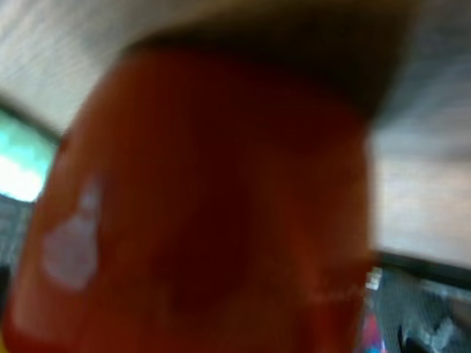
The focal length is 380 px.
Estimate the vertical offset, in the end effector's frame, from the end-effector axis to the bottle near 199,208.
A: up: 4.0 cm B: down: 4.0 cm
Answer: A
